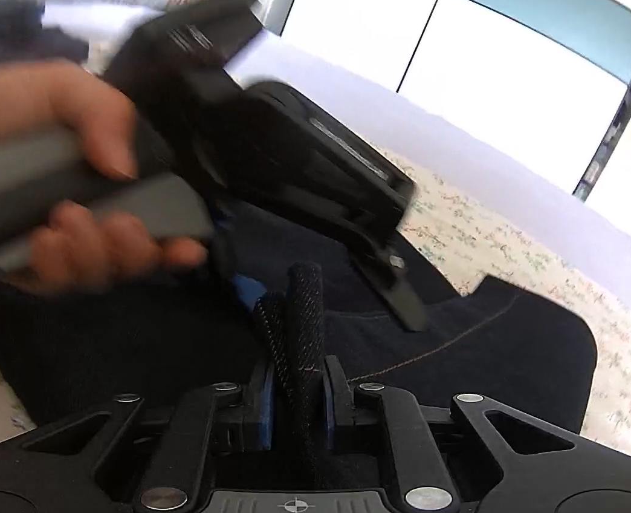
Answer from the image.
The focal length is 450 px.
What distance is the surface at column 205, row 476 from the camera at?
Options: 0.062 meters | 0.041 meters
0.062 meters

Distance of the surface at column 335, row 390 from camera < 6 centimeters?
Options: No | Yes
No

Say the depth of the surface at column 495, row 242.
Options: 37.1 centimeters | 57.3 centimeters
57.3 centimeters

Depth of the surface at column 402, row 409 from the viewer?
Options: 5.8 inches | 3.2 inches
3.2 inches

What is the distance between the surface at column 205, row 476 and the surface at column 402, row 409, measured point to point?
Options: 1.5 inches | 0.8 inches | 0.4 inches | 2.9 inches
1.5 inches

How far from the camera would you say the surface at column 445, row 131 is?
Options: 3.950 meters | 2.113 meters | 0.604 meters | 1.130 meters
1.130 meters

